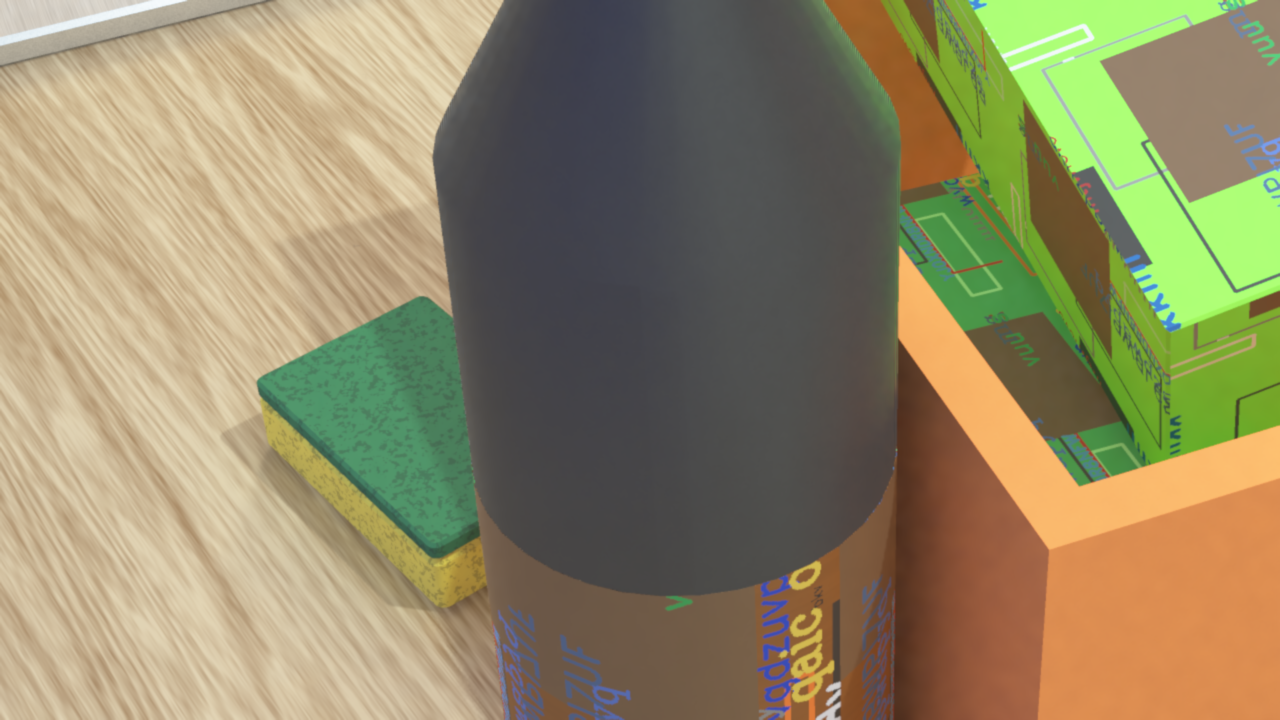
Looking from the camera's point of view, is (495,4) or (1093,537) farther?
(495,4)

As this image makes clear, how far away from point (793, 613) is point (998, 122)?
0.187 m

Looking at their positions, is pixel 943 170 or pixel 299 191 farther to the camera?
pixel 299 191

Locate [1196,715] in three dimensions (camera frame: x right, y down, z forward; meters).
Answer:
(0.115, 0.073, 0.540)

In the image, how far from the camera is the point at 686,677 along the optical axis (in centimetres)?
52.3

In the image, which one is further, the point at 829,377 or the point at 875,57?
the point at 875,57

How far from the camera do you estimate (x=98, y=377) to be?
31.87 inches

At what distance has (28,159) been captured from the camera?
0.900m

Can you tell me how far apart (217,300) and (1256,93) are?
361mm

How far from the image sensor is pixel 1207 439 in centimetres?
61.9

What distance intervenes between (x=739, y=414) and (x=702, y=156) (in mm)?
53

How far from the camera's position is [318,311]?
32.61 inches

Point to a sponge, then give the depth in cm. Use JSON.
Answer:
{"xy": [388, 442], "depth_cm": 74.0}

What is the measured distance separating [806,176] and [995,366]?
225 mm

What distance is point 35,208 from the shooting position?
0.878m

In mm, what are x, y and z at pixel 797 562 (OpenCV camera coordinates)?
(31, 40, 510)

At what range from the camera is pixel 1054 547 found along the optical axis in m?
0.492

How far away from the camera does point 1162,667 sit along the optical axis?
52.6 centimetres
